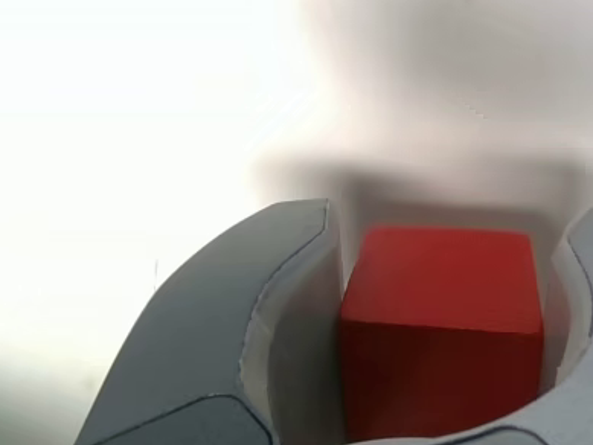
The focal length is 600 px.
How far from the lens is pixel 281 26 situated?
16.0 cm

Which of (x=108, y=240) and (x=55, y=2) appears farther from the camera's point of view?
(x=108, y=240)

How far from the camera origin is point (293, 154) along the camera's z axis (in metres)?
0.18

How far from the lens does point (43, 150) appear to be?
0.19 meters

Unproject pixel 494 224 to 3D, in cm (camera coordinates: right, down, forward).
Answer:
(6.0, 0.1, 17.5)

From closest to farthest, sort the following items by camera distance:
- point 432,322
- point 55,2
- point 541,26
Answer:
point 432,322, point 541,26, point 55,2

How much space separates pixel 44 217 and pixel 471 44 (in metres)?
0.15

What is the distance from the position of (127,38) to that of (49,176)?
0.06 meters

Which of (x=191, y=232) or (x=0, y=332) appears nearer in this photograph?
(x=191, y=232)

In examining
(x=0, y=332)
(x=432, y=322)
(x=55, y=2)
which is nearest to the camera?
(x=432, y=322)

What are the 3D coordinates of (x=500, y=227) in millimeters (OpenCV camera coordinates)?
(61, 2, 175)

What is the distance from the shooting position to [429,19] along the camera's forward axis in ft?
0.50

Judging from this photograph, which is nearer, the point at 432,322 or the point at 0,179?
the point at 432,322

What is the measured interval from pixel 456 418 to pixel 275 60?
0.10 meters

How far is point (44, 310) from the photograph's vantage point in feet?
0.74

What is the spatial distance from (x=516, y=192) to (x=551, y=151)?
15 mm

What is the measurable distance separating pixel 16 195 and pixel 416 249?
138mm

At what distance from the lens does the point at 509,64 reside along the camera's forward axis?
0.15 metres

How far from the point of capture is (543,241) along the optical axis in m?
0.17

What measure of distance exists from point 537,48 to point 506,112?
0.02 metres

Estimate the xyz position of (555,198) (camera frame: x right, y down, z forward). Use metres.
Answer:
(0.075, -0.007, 0.167)

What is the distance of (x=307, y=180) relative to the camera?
0.18m

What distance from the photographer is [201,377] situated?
3.09 inches
